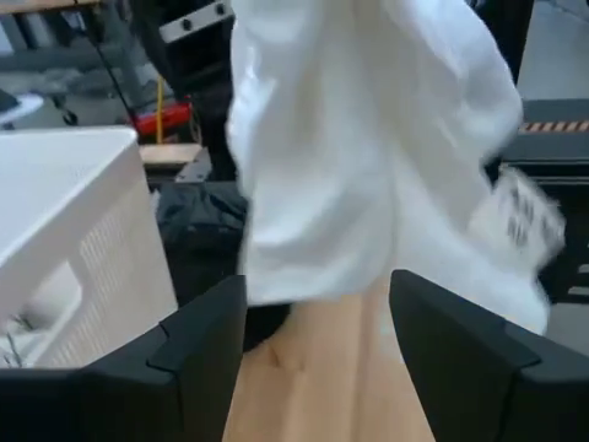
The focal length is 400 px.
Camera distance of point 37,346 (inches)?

Roughly 7.7 in.

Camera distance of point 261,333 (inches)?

Roughly 14.7 in.

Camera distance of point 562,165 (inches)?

Roughly 21.0 in.

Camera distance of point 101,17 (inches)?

Roughly 91.7 in.

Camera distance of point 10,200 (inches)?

Roughly 12.5 in.

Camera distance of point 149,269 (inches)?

Roughly 11.3 in.

